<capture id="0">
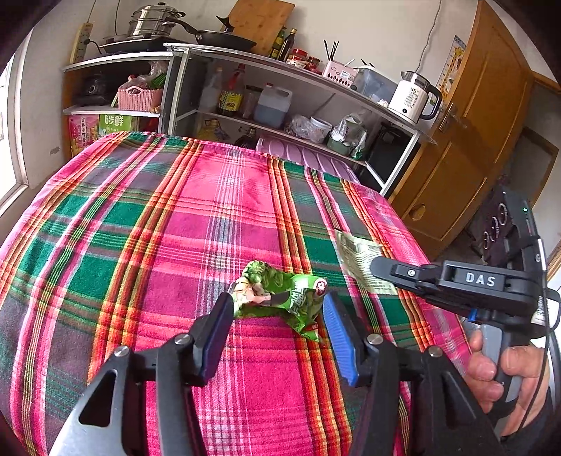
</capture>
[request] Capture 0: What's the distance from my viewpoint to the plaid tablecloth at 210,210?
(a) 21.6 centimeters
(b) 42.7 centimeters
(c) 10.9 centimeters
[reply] a
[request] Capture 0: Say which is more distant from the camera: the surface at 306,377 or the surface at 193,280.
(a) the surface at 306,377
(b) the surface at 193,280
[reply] b
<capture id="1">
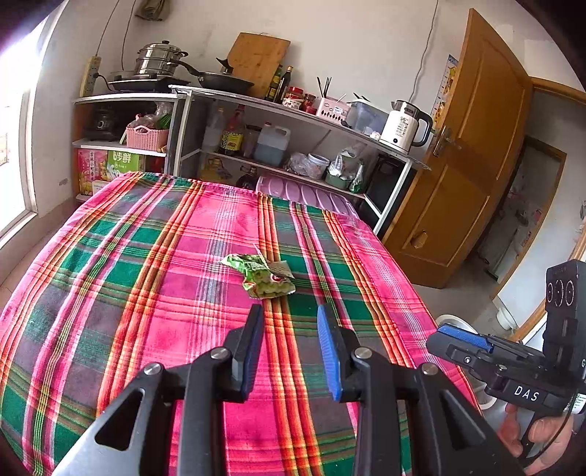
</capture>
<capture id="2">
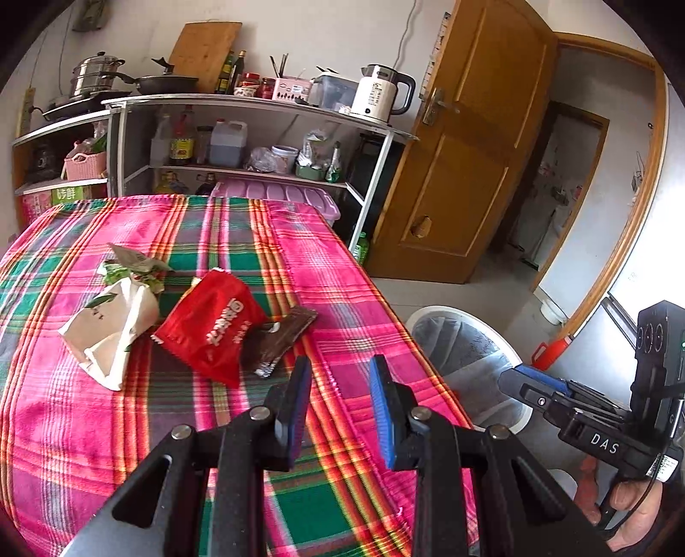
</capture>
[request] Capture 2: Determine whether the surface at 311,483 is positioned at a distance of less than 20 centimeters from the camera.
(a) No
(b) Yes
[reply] b
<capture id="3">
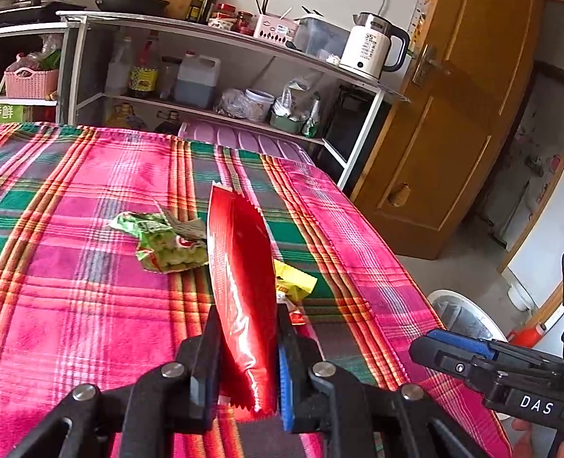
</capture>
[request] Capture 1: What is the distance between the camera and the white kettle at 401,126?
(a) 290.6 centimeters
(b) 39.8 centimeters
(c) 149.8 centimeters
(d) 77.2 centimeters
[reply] d
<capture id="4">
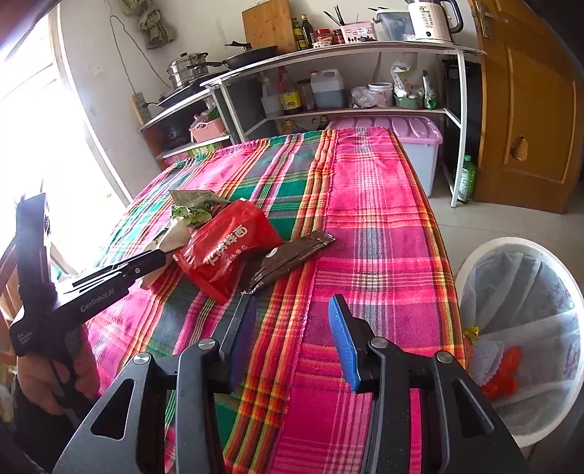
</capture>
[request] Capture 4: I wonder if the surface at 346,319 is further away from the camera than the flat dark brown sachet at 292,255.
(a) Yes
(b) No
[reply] b
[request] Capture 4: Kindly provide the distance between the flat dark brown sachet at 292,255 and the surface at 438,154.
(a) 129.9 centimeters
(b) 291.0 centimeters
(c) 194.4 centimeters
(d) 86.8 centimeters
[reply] a
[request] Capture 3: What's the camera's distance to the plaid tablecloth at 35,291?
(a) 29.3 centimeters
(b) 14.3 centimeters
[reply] b
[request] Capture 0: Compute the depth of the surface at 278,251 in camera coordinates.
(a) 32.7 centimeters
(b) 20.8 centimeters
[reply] b
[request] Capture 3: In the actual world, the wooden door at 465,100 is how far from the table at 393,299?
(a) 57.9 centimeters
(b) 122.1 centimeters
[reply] b
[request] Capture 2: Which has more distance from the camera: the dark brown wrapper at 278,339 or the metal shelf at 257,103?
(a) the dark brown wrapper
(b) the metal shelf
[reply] b
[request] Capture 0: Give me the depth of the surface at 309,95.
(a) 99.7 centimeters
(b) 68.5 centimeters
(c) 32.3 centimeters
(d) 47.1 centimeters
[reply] a
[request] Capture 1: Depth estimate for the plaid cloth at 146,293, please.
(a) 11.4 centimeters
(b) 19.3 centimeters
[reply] b
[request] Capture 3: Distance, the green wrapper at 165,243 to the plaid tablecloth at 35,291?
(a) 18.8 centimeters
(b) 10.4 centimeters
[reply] b
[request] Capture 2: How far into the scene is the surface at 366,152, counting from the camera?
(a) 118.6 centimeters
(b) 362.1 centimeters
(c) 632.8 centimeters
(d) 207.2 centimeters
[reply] a
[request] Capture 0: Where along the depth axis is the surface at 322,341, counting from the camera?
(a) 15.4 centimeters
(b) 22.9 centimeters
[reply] a
